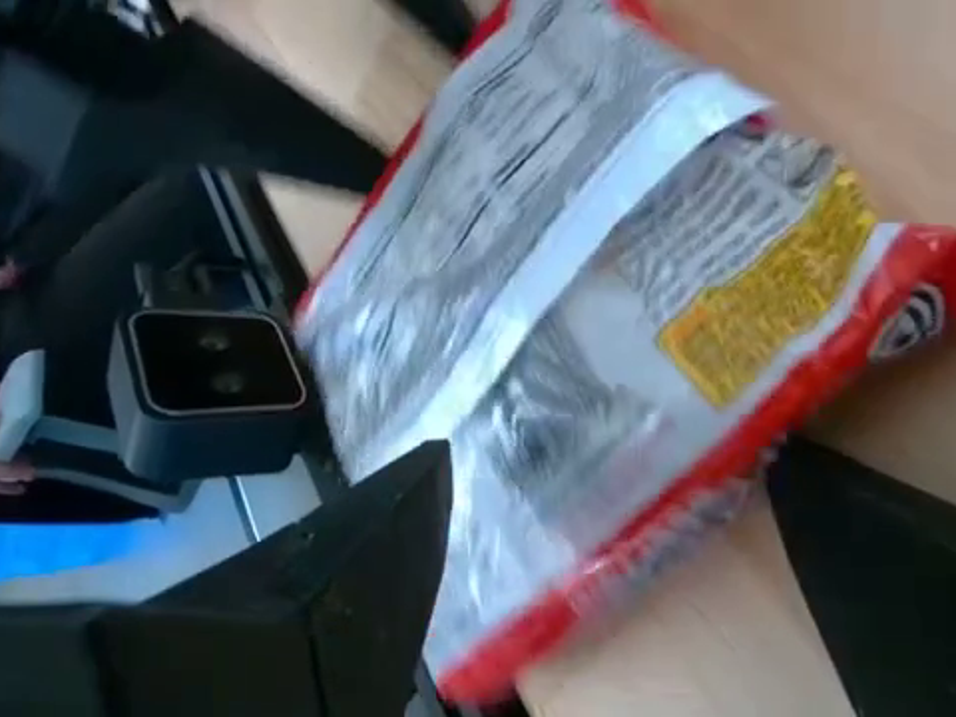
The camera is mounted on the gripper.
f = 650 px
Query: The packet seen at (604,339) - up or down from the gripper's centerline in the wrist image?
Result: That's a move up.
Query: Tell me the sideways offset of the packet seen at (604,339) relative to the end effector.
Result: 0.4 centimetres left.
